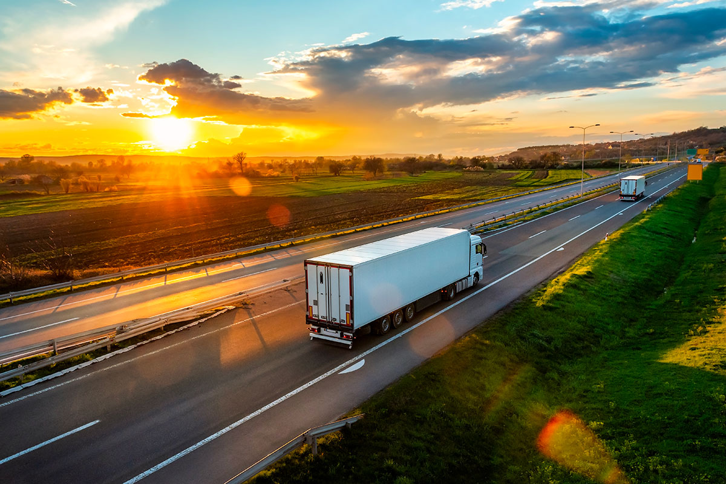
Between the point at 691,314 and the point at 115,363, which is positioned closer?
the point at 115,363

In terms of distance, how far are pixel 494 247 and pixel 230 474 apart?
103 feet

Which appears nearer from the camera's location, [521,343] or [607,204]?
[521,343]

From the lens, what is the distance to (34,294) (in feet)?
89.4

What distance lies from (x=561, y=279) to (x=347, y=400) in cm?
1881

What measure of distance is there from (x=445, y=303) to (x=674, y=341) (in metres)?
10.4

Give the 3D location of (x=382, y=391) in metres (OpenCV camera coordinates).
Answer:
(0.63, 4.96, 13.88)

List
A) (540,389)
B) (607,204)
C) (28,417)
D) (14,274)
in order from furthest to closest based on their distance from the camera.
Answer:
(607,204), (14,274), (540,389), (28,417)

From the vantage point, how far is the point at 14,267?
3070 centimetres

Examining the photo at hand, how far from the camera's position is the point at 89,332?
57.1 ft

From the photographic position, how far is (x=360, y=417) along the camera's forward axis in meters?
12.0

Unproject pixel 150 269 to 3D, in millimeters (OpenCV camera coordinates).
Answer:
(-16609, 2156, 32719)

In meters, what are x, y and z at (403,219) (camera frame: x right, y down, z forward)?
(5.21, -2.86, 54.09)

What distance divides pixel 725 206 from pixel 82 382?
237ft

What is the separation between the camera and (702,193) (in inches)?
3027

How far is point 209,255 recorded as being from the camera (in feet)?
121

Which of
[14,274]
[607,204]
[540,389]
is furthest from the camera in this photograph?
[607,204]

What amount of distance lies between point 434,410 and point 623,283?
21759 mm

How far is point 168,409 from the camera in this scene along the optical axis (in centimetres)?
1301

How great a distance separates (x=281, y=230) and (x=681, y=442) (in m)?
48.2

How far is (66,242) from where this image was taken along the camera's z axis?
50969 mm

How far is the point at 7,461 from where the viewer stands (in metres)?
10.8

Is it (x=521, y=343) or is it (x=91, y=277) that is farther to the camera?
(x=91, y=277)
